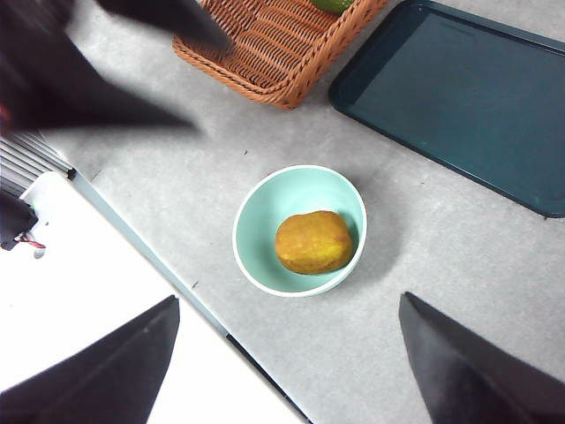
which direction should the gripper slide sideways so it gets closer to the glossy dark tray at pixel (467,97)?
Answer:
right
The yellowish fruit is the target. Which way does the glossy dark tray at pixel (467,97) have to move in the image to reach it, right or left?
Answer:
left
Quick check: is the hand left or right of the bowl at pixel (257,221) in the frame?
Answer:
right
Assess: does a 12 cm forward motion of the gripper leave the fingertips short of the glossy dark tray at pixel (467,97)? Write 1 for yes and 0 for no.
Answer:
1
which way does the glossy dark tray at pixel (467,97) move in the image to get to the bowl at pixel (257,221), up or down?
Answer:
down
